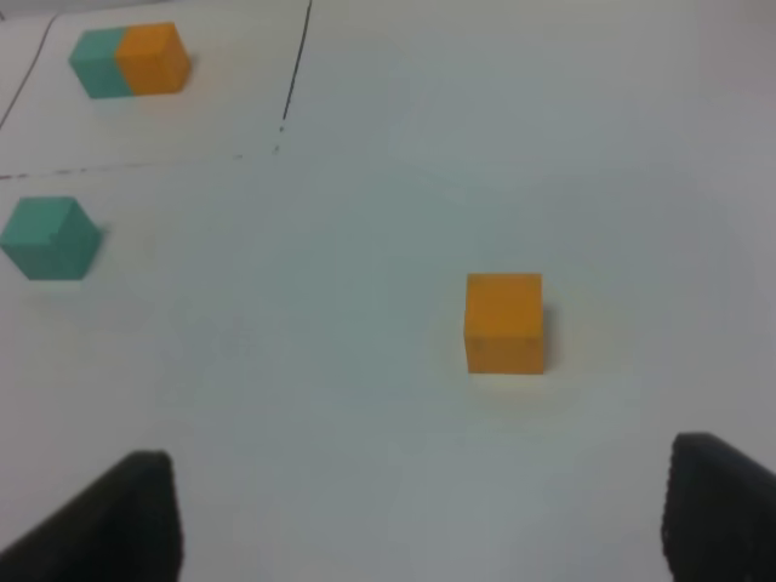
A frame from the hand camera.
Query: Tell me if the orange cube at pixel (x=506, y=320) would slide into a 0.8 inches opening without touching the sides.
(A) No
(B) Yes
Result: A
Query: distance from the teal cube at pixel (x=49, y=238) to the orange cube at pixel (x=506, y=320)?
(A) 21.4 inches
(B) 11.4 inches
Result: B
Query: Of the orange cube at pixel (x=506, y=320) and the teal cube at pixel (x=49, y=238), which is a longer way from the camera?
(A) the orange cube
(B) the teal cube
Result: B
